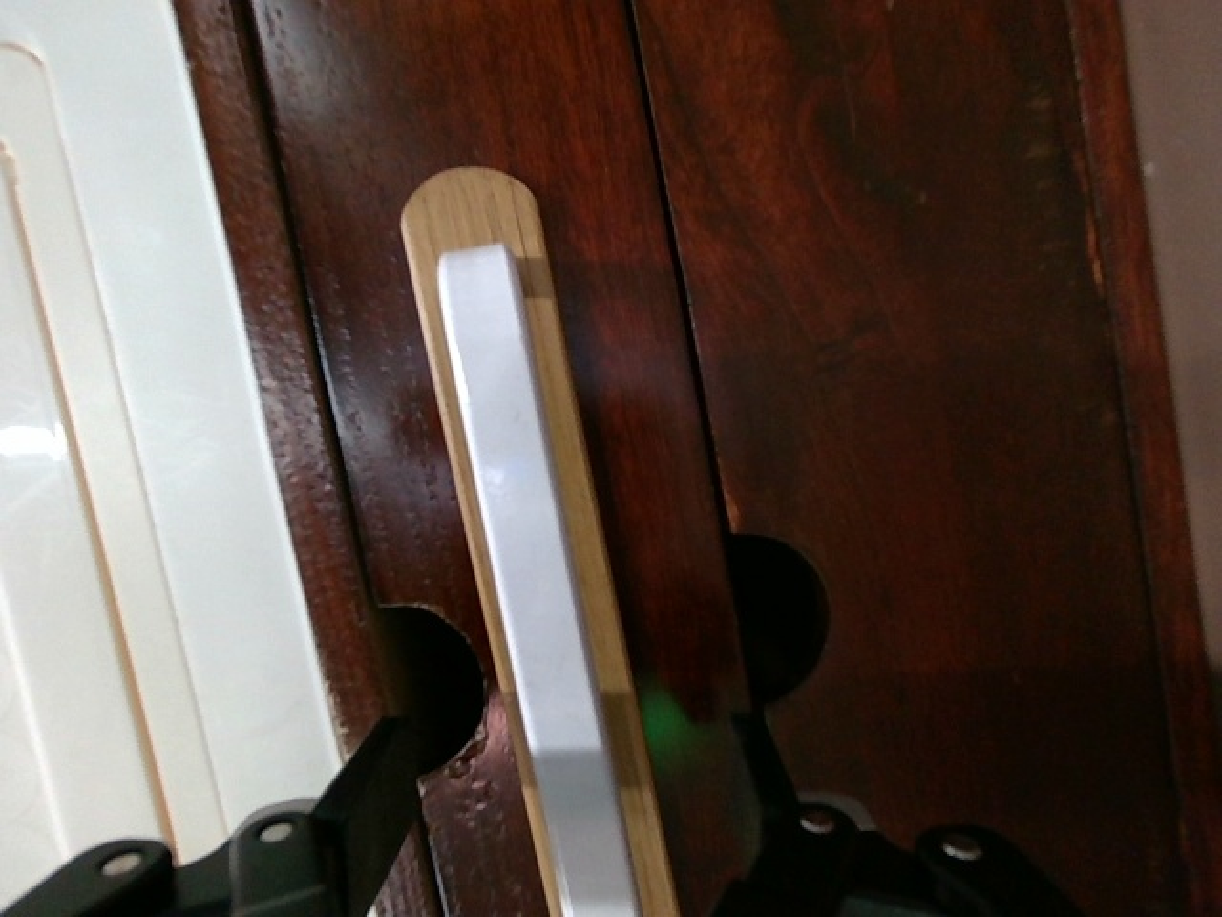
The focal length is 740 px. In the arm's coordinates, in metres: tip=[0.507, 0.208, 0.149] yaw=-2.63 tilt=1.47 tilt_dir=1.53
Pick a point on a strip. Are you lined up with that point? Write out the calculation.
Strip: at (480, 211)
Where the gripper would land if it went straight down: (785, 659)
Gap right in the image ≈ -0.096 m
Gap up in the image ≈ 0.049 m
Image right, in the arm's axes = (cos(yaw), sin(yaw)) = (cos(-2.63), sin(-2.63)) = (-0.872, -0.490)
Image up, in the arm's axes = (-sin(yaw), cos(yaw)) = (0.490, -0.872)
Move = gap right × image right + gap up × image up = -0.096 × (-0.872, -0.490) + 0.049 × (0.490, -0.872) = (0.108, 0.004) m
Goal = tip + move = (0.507, 0.208) + (0.108, 0.004) = (0.615, 0.212) m
Distance to move = √(0.108² + 0.004²) = 0.108 m
Lined up (within 0.02 m)? 0.108 ≥ 0.02, so no
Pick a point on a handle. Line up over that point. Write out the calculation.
Handle: at (537, 633)
Where the gripper would land if it went straight down: (785, 659)
Gap right in the image ≈ -0.010 m
Gap up in the image ≈ 0.035 m
Image right, in the arm's axes = (cos(yaw), sin(yaw)) = (cos(-2.63), sin(-2.63)) = (-0.872, -0.490)
Image up, in the arm's axes = (-sin(yaw), cos(yaw)) = (0.490, -0.872)
Move = gap right × image right + gap up × image up = -0.010 × (-0.872, -0.490) + 0.035 × (0.490, -0.872) = (0.026, -0.026) m
Goal = tip + move = (0.507, 0.208) + (0.026, -0.026) = (0.533, 0.182) m
Distance to move = √(0.026² + (-0.026)²) = 0.037 m
Already lined up (within 0.02 m)? 0.037 ≥ 0.02, so no
